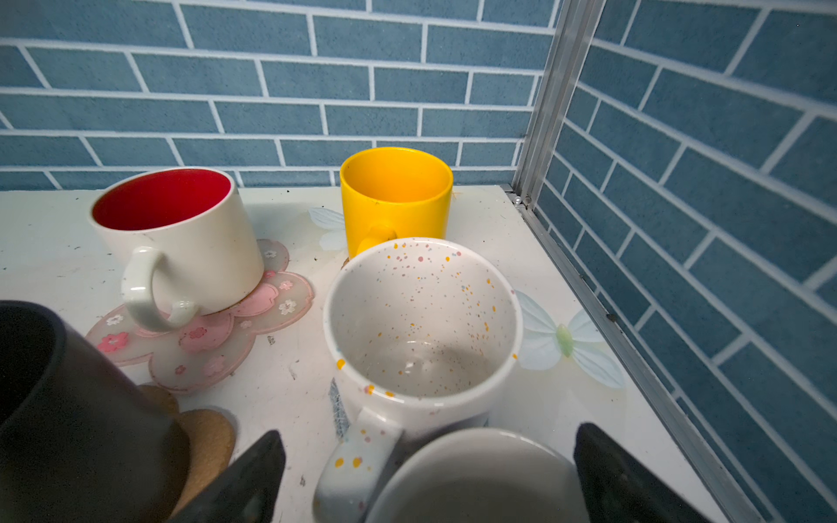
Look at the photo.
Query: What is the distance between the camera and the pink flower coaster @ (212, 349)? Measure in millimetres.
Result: 219 mm
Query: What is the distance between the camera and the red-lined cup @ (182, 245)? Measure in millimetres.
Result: 193 mm
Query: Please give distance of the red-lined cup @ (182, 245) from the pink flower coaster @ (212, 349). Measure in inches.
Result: 3.0 in
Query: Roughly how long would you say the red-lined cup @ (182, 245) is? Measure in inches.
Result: 4.4 in
